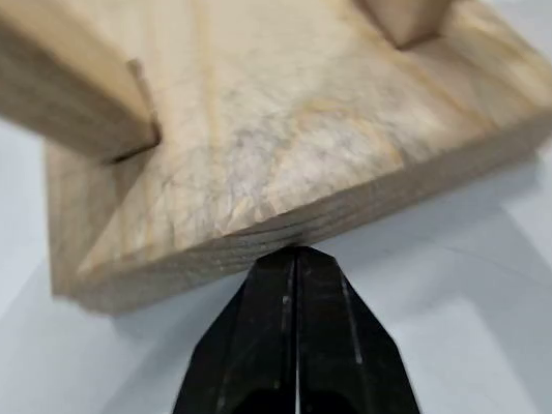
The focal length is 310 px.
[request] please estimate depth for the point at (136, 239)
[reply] 3.0 inches.
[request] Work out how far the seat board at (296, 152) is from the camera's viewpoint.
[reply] 3.0 inches.
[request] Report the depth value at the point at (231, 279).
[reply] 3.6 inches.
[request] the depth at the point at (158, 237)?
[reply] 2.9 inches.
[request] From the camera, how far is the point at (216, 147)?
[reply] 3.2 inches.
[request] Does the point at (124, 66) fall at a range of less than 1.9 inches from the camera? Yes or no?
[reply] No.
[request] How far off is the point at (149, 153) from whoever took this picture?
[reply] 3.2 inches.
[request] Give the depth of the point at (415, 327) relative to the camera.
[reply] 3.1 inches.
